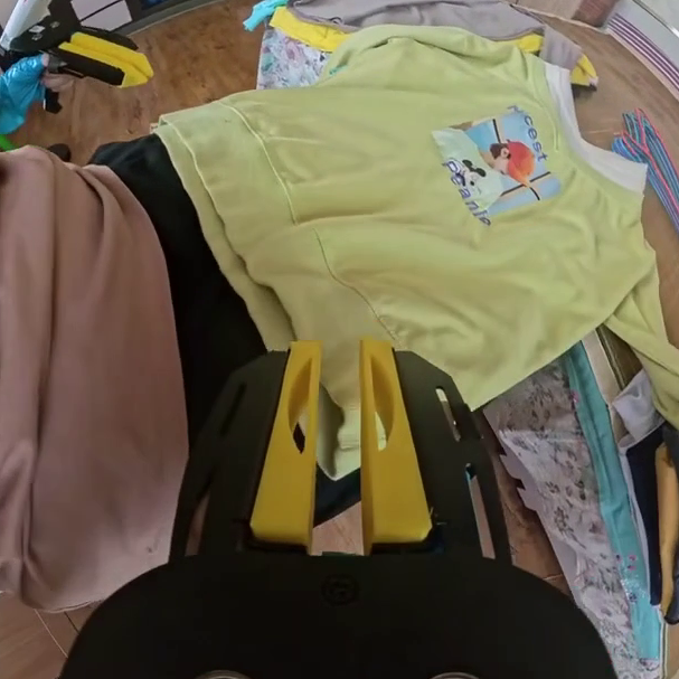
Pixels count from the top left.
Query: How far is the point at (107, 440) located from the point at (409, 101), in mm? Roughly is fine.
Result: Straight line: 535 mm.
Query: the depth at the point at (588, 395), in mm? Roughly is fine.
Result: It's roughly 361 mm from the lens.
Query: camera to the point at (107, 440) distance pls
Report lengths in mm. Roughly is fine.
Result: It's 147 mm away.
